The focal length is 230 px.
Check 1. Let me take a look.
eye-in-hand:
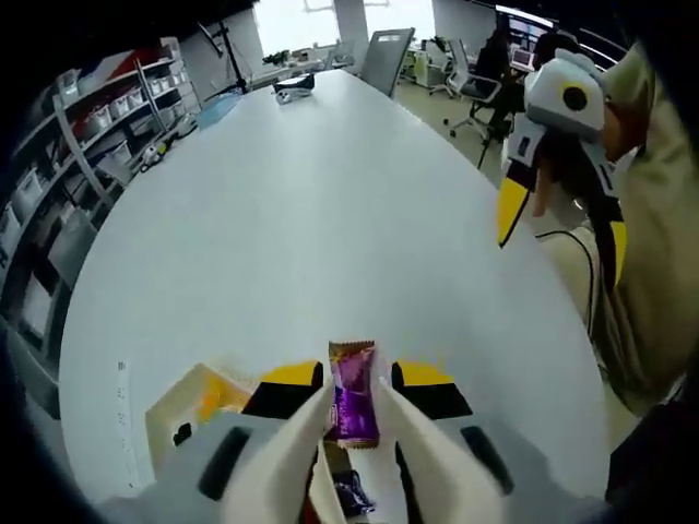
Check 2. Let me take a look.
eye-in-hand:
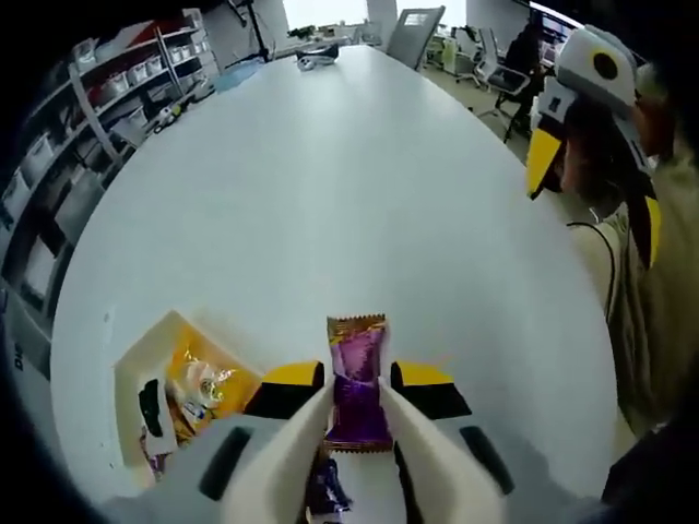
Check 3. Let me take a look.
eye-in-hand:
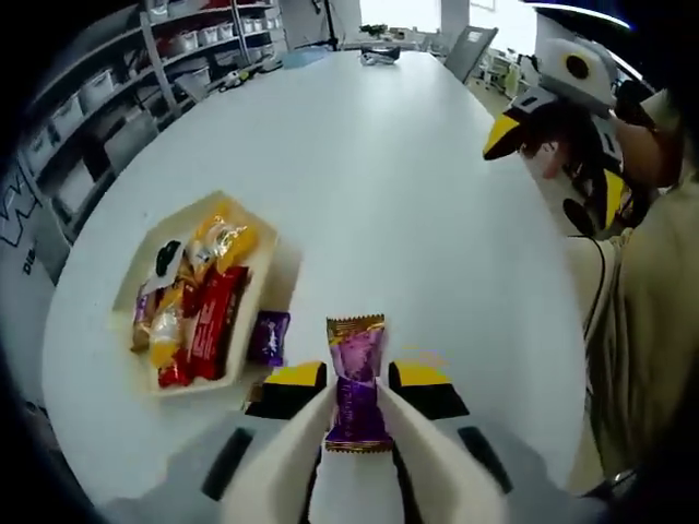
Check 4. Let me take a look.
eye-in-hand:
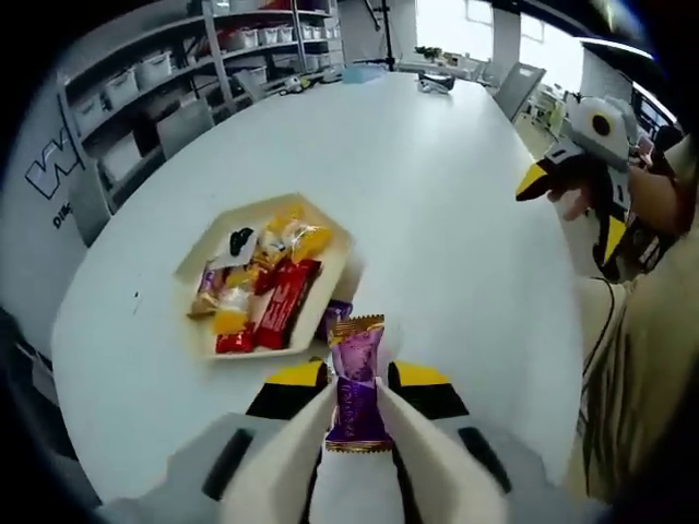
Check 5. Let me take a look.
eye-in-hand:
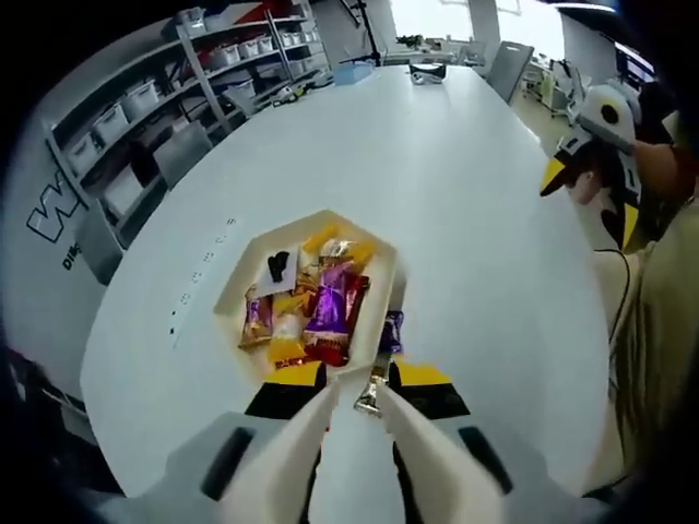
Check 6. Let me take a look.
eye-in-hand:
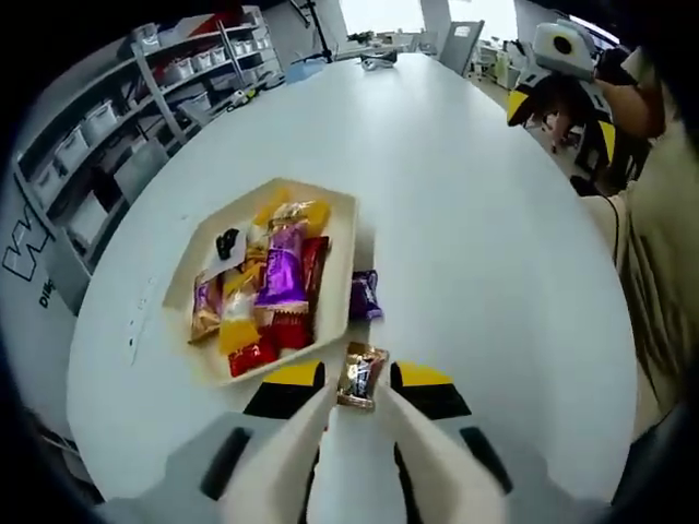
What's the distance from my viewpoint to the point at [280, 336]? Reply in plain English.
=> Its depth is about 147 mm.
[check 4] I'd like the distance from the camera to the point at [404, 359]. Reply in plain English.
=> Roughly 175 mm from the viewpoint.
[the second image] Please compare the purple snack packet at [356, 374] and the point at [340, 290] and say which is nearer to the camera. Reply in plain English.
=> The purple snack packet at [356, 374] is closer.
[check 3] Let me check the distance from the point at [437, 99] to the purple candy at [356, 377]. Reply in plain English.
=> The distance is about 522 mm.
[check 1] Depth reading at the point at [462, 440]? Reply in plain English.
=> The camera is 43 mm from the point at [462, 440].
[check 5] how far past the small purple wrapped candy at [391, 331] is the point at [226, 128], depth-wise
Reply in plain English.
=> The gap is 1514 mm.
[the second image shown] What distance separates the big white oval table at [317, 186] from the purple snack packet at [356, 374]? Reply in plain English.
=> Roughly 180 mm.
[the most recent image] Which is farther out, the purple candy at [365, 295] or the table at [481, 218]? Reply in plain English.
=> The farther one is the table.
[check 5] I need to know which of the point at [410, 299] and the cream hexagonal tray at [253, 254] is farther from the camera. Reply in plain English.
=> Farther: the cream hexagonal tray at [253, 254]
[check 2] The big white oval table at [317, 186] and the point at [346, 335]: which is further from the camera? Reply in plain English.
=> My answer is the big white oval table at [317, 186].
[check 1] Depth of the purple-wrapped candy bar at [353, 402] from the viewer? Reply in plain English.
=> 143 mm.
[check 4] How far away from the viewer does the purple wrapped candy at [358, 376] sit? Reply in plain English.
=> 122 mm.
